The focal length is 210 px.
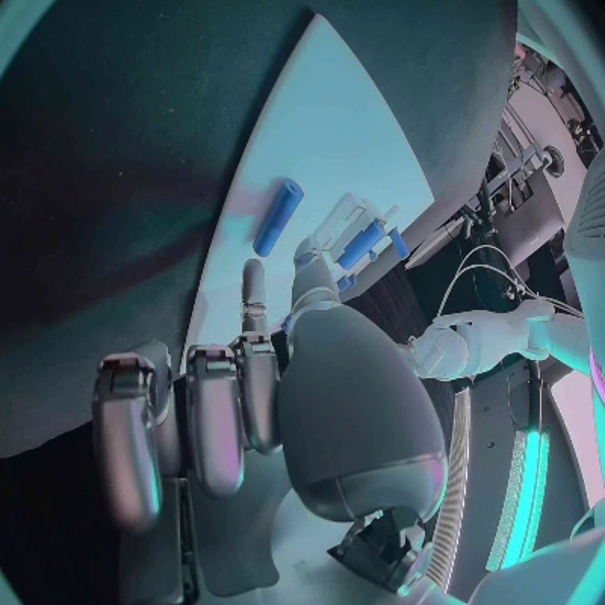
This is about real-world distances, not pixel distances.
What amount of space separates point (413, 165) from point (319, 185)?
128 millimetres

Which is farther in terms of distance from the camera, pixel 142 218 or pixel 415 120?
pixel 415 120

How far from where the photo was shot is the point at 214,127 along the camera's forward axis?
0.248ft

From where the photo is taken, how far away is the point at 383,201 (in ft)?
0.736

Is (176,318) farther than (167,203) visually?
Yes

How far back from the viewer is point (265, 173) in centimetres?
11.0

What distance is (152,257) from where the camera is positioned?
0.108 metres

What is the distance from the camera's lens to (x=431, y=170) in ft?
0.734

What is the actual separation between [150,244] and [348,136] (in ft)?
0.448

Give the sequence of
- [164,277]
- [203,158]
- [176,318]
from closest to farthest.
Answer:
1. [203,158]
2. [164,277]
3. [176,318]

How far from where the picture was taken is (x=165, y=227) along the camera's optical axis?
0.099m

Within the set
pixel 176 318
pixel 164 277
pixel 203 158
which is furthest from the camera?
pixel 176 318

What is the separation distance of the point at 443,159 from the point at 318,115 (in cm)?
23.1

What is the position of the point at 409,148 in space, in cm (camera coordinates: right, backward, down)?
(10.1, -16.0, -11.8)

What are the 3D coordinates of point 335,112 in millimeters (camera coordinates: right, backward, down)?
(19, -98, -87)

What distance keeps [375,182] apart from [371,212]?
2.5cm

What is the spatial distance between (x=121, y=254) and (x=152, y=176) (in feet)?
0.152

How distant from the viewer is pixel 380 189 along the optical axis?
19.7 centimetres

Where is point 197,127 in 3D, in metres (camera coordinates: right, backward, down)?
(-0.045, -0.071, -0.063)

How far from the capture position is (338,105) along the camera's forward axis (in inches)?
3.71

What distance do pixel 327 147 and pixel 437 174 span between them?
0.238 m

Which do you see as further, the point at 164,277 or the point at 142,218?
the point at 164,277

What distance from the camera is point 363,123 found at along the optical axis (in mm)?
114
